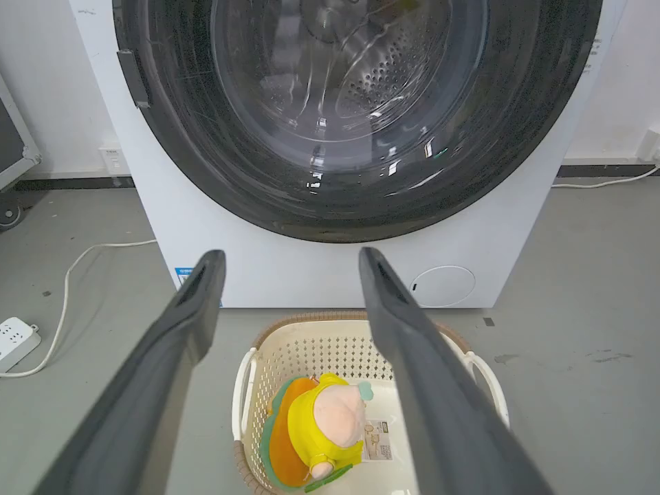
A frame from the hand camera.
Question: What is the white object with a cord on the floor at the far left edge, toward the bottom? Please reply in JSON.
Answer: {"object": "power strip"}

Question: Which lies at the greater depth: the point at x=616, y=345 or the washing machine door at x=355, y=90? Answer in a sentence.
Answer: Given the point at x=616, y=345 and the washing machine door at x=355, y=90, the farther one from the lens is the point at x=616, y=345.

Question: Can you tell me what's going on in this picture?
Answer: Two dark gripper fingers reach toward a cream basket holding a colorful plush toy, set on a grey floor in front of a white front-loading washing machine.

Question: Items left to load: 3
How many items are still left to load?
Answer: There are 3 items left to load.

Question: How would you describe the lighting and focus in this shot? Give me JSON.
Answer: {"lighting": "bright and fairly even, with reflections on the glass", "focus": "mostly clear, with the dark foreground fingers blurry"}

